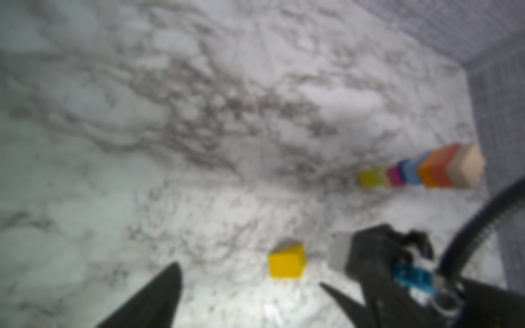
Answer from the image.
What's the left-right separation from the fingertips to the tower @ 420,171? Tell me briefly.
About 199 mm right, I think.
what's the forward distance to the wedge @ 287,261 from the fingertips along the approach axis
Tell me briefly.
104 mm in the pointing direction.
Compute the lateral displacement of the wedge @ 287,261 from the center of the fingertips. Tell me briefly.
24 mm right to line up with the wedge @ 287,261.
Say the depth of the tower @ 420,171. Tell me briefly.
Approximately 240 mm.
